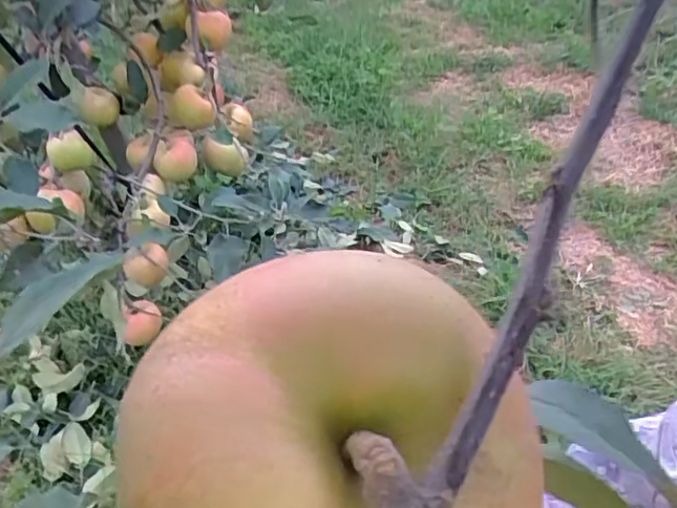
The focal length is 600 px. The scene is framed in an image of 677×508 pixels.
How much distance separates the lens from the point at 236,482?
9.3cm

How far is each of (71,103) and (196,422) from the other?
118.2cm

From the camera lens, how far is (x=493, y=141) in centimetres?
226.8

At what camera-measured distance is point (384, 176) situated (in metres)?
2.085

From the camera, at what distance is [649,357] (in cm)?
134.7

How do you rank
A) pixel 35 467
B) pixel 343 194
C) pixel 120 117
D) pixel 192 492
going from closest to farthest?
1. pixel 192 492
2. pixel 35 467
3. pixel 120 117
4. pixel 343 194

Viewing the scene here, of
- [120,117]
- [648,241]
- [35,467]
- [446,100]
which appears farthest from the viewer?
[446,100]

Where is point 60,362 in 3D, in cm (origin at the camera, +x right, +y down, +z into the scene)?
(-59.2, 23.1, 128.6)

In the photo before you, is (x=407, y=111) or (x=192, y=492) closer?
(x=192, y=492)

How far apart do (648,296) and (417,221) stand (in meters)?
0.666

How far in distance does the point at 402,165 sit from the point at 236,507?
2.066 m

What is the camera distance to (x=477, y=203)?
6.457 ft

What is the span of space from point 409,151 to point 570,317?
35.19 inches

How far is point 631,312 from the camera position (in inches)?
60.87

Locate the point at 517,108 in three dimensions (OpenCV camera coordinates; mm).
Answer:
(771, -624, 2597)

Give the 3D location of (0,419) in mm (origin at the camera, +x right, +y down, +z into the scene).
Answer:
(-664, 325, 1187)

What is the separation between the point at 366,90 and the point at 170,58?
4.677ft

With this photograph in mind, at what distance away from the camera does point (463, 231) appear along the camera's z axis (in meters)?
1.844

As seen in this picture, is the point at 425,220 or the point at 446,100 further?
the point at 446,100

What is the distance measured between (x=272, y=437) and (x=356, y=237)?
5.332 feet

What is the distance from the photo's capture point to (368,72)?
273.7cm

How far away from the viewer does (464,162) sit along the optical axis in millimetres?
2153

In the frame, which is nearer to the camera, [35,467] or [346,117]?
[35,467]
